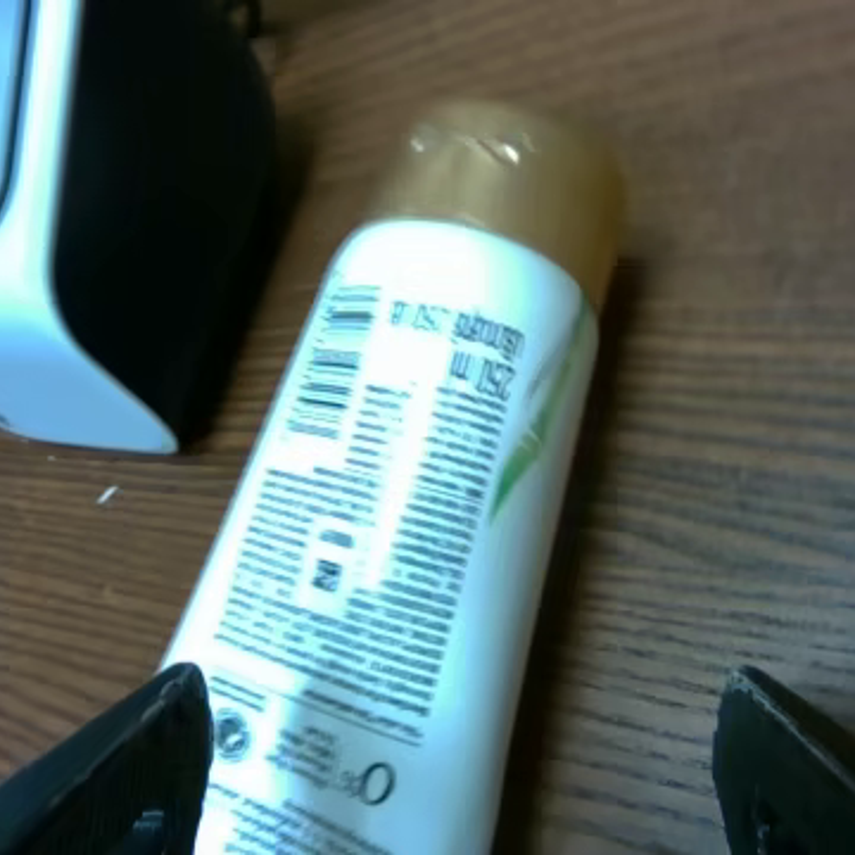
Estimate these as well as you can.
What is the forward (approach-axis) distance from the jaw tips to the tube at pixel (357, 625)?
-> 1.6 centimetres
If I wanted my jaws lined up with the barcode at pixel (326, 393), how far would I slide sideways?
(A) left: 2.1 centimetres (B) right: 2.1 centimetres
-> A
For alignment with the tube at pixel (357, 625), what lateral step should the arm take?
-> left: 1.4 centimetres
Tell me whether the hand should shift up or down, as the wrist camera sees it, to point at the barcode at pixel (326, 393).
(A) down (B) up
-> B
